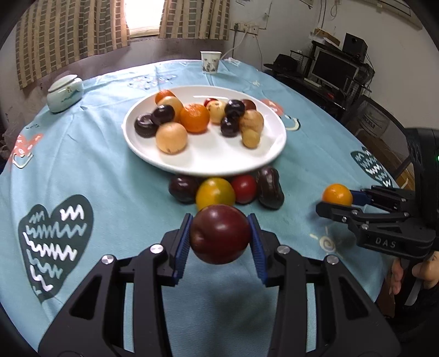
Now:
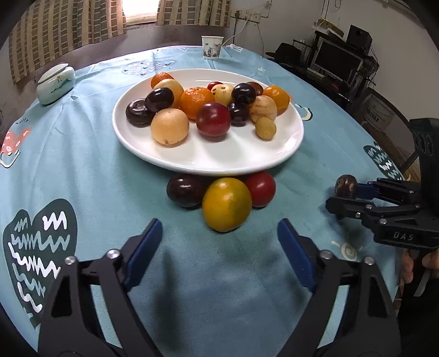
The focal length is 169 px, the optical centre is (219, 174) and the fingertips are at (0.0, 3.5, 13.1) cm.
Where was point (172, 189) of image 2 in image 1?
[172, 187]
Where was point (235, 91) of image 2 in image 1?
[228, 106]
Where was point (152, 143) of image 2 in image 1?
[157, 151]
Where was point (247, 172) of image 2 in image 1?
[234, 174]
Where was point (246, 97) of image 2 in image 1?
[237, 112]
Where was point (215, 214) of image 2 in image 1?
[204, 206]
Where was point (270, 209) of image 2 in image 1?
[253, 205]
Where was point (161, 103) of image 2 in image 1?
[164, 117]
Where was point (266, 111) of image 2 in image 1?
[252, 124]
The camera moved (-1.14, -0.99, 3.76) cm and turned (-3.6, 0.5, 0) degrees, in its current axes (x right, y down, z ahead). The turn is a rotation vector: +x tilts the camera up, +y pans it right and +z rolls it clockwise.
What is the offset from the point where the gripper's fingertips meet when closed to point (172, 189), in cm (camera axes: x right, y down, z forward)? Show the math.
Match in image 1: (172, 187)
Lens distortion: small
Corrected for the turn = (172, 187) rotated by (3.6, -0.5, 0) degrees = (171, 176)
Shift in y = 176 − 189 = -13 px
Pixels from centre = 176 − 174 = 2 px
Depth = (focal length × move down − pixels from centre × move ahead) ÷ shift = (169 × (-0.99) − 2 × 3.76) ÷ (-13) = (-167.31 − 7.52) ÷ (-13) = -174.83 ÷ (-13) = 13.4 cm
Right of the camera ≈ -3.9 cm
Down from the camera ≈ 1.3 cm
From the fingertips = (right, down, depth) − fingertips = (-3.9, 1.3, 13.4) − (0.0, 3.5, 13.1) = (-3.9, -2.2, 0.3) cm
Between the fingers? no
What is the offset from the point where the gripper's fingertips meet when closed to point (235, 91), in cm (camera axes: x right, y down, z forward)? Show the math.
Match in image 1: (228, 106)
Lens distortion: small
Corrected for the turn = (228, 106) rotated by (3.6, -0.5, 0) degrees = (227, 93)
Shift in x = 227 − 235 = -8 px, too small to triangulate
Estimated depth ≈ 19.5 cm
Right of the camera ≈ 2.1 cm
Down from the camera ≈ -10.6 cm
From the fingertips = (right, down, depth) − fingertips = (2.1, -10.6, 19.5) − (0.0, 3.5, 13.1) = (2.1, -14.1, 6.4) cm
Between the fingers? no
